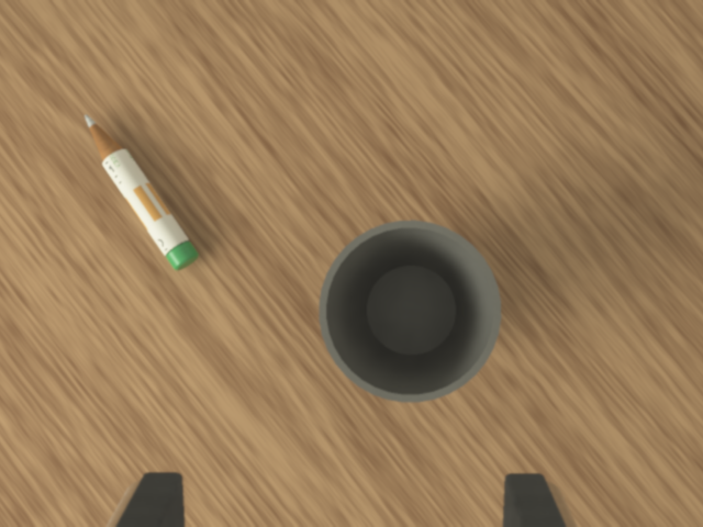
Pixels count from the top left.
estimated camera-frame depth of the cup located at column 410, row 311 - 42 centimeters
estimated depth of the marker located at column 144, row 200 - 42 centimeters
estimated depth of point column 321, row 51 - 43 centimeters
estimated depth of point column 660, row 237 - 41 centimeters
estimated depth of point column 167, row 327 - 43 centimeters
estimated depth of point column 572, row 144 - 42 centimeters
